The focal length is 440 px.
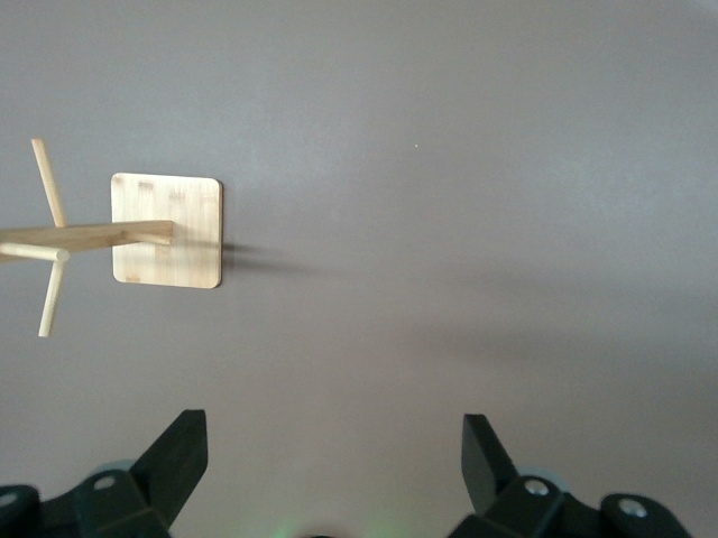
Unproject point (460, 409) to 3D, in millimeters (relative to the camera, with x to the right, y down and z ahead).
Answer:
(150, 208, 663)

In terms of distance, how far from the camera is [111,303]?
2.169 ft

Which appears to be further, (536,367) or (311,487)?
(311,487)

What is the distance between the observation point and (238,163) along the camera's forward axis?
0.62m

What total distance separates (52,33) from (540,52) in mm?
677

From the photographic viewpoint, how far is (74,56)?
60.9 cm

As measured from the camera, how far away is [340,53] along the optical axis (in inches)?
23.40

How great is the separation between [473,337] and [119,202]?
55.6 centimetres

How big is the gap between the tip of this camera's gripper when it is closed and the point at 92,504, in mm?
85

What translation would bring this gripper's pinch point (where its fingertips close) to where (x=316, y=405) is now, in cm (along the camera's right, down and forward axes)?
(-6.0, 14.1, 50.7)

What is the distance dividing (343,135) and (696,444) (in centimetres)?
70.2

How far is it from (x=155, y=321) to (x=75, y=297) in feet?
0.42

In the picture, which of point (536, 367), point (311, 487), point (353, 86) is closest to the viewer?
point (353, 86)

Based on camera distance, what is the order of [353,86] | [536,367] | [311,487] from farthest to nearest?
[311,487]
[536,367]
[353,86]

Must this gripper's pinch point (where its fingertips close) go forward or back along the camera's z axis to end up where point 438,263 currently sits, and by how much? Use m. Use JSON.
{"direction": "forward", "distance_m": 0.467}

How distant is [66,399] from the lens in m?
0.69

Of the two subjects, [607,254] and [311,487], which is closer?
[607,254]

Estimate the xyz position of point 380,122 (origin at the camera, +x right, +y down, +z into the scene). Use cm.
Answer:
(2.6, -21.1, 60.6)

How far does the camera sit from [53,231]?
16.01 inches

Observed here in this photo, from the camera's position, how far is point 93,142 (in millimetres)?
626

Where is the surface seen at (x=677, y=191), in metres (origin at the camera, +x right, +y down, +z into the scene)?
(0.441, -0.116, 0.604)

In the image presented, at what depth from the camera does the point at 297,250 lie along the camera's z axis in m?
0.64

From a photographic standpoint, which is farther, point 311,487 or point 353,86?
point 311,487

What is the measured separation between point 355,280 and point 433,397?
21.5cm

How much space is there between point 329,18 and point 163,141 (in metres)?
0.29

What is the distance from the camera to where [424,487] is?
0.68 meters

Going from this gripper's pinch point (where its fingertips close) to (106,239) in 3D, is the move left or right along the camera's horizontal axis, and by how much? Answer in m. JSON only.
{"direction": "left", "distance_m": 0.273}
